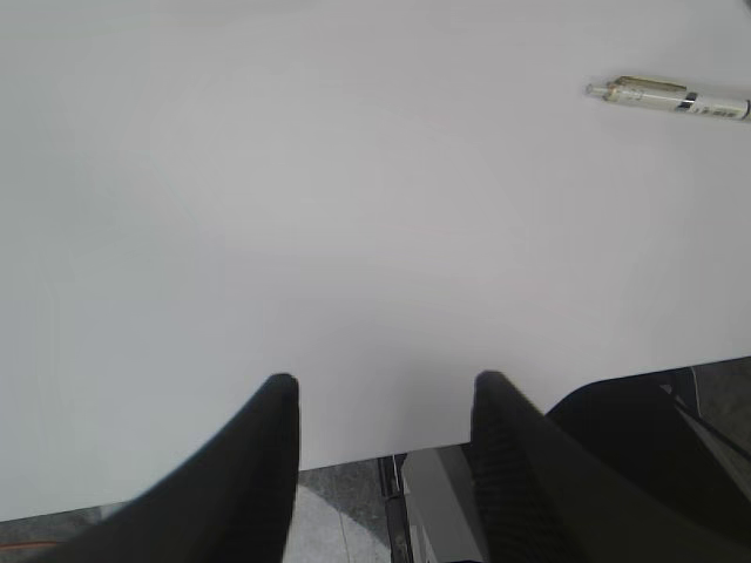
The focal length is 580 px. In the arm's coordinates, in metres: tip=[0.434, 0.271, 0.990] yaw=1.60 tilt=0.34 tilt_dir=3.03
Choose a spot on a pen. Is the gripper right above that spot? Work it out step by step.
Pen: pixel (627, 90)
Spot straight below the gripper: (364, 302)
Error right in the picture ≈ 0.152 m
Error up in the picture ≈ 0.125 m
Picture right, in the arm's axes = (cos(yaw), sin(yaw)) = (cos(1.60), sin(1.60)) = (-0.029, 1.000)
Picture up, in the arm's axes = (-sin(yaw), cos(yaw)) = (-1.000, -0.029)
Move = error right * picture right + error up * picture up = 0.152 * (-0.029, 1.000) + 0.125 * (-1.000, -0.029) = (-0.129, 0.148) m
Goal = tip + move = (0.434, 0.271) + (-0.129, 0.148) = (0.305, 0.419) m
Distance to move = sqrt((-0.129)^2 + 0.148^2) = 0.196 m
Lined up (within 0.02 m)? 0.196 >= 0.02, so no
